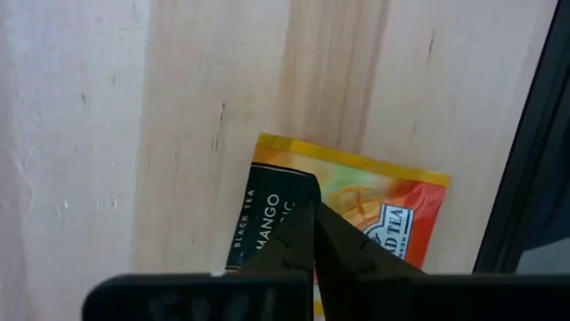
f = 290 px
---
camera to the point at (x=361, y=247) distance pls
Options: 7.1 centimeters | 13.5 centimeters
7.1 centimeters
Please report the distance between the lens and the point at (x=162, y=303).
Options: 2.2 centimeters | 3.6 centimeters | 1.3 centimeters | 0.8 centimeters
3.6 centimeters
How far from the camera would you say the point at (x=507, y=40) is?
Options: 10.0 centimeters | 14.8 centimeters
10.0 centimeters
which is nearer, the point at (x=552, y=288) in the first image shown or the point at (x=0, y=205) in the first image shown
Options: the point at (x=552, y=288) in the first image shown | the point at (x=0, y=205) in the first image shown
the point at (x=552, y=288) in the first image shown
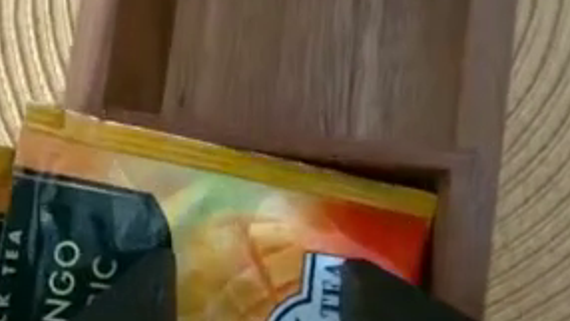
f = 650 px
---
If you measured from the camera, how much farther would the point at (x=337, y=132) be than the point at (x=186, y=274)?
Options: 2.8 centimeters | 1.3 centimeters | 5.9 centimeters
5.9 centimeters
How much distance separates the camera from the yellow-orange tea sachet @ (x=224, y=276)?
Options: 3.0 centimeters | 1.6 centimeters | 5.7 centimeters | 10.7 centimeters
10.7 centimeters
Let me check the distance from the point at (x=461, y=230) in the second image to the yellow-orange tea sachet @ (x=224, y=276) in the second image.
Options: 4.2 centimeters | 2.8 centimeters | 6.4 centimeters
4.2 centimeters
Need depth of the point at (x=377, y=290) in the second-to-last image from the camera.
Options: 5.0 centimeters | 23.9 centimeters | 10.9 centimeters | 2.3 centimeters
5.0 centimeters
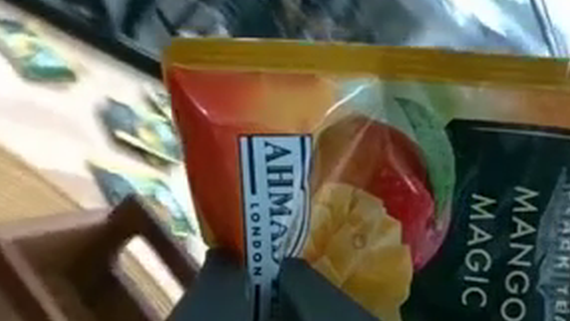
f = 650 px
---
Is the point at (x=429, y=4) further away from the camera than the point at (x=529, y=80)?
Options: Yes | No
Yes
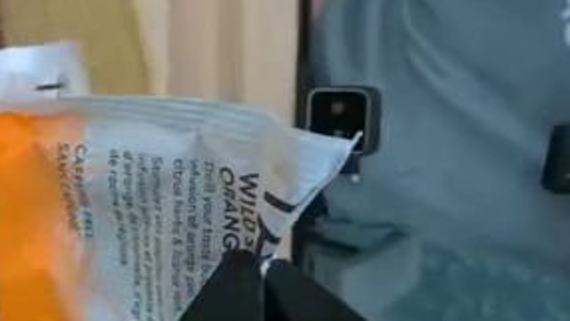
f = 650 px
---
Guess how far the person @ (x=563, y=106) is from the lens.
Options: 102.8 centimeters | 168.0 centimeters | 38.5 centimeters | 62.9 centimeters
62.9 centimeters
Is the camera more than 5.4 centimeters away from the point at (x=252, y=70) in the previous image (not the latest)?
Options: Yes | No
Yes
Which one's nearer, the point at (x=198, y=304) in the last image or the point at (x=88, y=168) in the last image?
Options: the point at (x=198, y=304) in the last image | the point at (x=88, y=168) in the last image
the point at (x=198, y=304) in the last image
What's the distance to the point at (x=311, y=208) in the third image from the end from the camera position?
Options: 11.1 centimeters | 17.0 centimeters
11.1 centimeters
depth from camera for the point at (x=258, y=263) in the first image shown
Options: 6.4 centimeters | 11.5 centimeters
6.4 centimeters
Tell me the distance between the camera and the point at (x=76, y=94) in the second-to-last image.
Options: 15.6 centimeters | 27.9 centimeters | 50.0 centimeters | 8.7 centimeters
50.0 centimeters
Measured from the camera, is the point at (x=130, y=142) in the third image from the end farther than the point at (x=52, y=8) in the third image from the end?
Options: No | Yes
No
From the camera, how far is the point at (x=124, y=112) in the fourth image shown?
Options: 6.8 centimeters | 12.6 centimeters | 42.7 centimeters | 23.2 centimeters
12.6 centimeters
